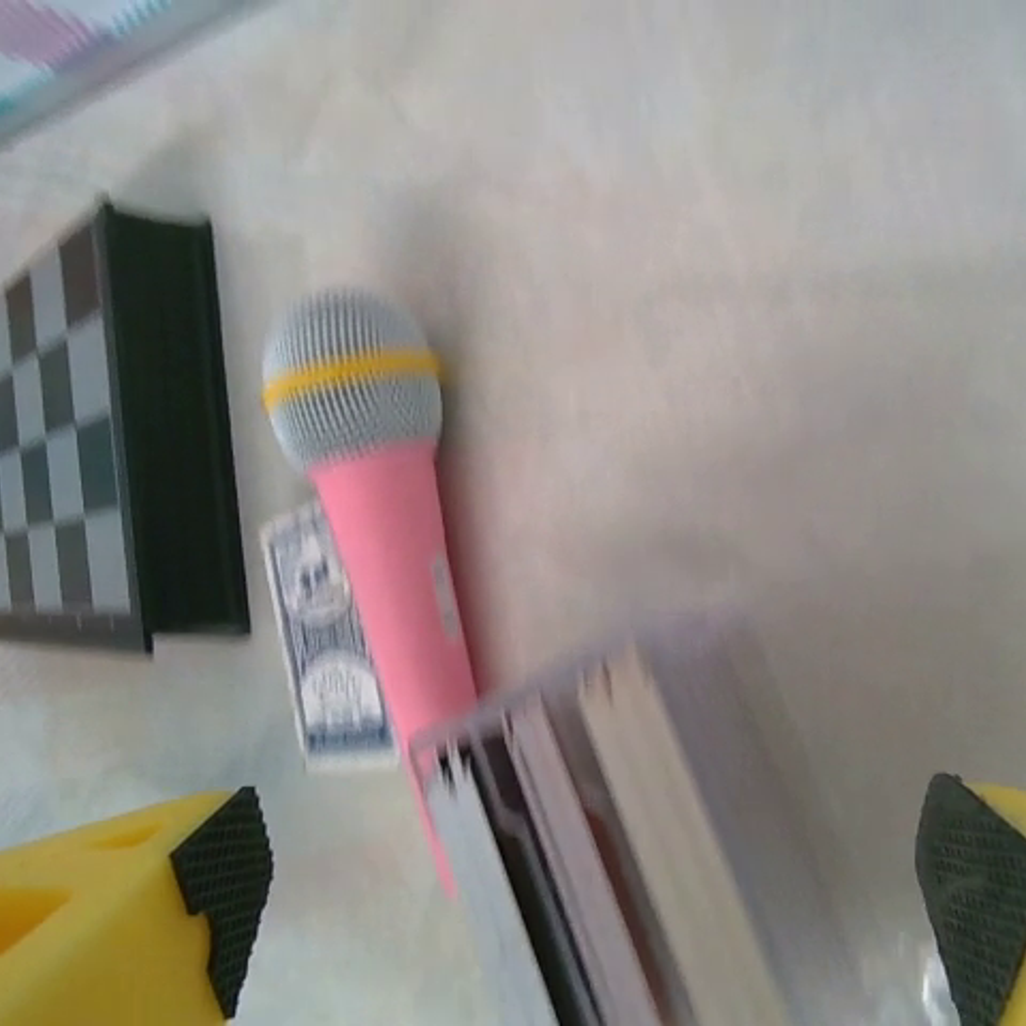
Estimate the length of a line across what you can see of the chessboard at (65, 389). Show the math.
Real size ≈ 17.5 cm
Edge pixels: (52, 247), (90, 643)
Size in pixels = √((90 − 52)² + (643 − 247)²) = 398 px
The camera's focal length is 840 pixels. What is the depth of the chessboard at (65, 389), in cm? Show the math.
Depth = focal length × real size ÷ size in pixels = 840 × 17.5 ÷ 398 = 36.9 cm
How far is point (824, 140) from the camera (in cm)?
17.7
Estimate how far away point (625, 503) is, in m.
0.218
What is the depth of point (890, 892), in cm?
17.8
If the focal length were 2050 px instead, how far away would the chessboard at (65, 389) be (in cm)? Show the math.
Depth = focal length × real size ÷ size in pixels = 2050 × 17.5 ÷ 398 = 90.1 cm
